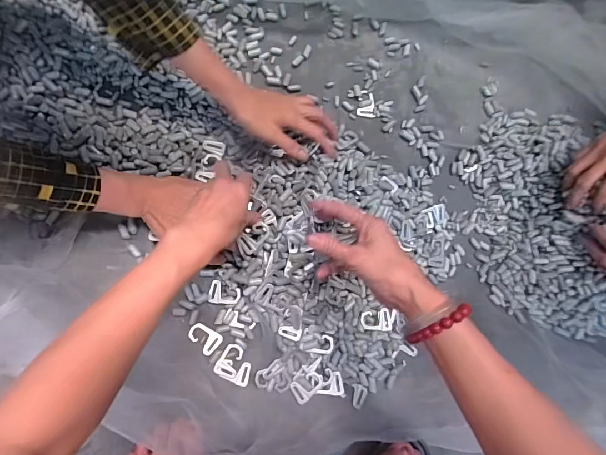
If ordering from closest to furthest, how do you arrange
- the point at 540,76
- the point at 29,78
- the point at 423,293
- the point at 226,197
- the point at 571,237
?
the point at 423,293
the point at 226,197
the point at 29,78
the point at 571,237
the point at 540,76

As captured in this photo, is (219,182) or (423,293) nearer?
(423,293)

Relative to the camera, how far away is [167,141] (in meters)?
0.471

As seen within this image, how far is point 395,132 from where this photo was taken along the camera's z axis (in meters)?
0.565

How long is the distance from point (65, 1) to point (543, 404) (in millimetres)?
681

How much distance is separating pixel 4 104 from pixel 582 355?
0.852 m

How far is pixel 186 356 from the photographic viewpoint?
45.4 cm

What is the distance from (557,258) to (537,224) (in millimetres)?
55

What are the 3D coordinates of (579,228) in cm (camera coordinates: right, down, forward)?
(37.6, 0.1, 53.6)

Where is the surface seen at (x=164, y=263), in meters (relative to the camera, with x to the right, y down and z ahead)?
(-0.126, 0.032, 0.317)

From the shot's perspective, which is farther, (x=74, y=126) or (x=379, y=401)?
(x=379, y=401)

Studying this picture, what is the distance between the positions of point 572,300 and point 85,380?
620mm

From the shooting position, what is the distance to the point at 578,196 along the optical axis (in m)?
0.520

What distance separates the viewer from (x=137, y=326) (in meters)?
0.282

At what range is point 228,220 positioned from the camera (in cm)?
36.5

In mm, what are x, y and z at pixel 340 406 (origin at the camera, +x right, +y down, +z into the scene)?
(48, 238, 491)

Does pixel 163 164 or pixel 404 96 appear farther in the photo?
pixel 404 96

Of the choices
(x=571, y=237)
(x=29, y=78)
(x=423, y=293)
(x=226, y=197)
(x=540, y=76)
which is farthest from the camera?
(x=540, y=76)

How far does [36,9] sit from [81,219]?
275mm

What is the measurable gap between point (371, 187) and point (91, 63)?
416 millimetres

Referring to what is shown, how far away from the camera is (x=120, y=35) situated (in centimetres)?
37.3

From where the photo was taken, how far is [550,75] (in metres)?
0.632

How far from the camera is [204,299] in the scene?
47.0cm
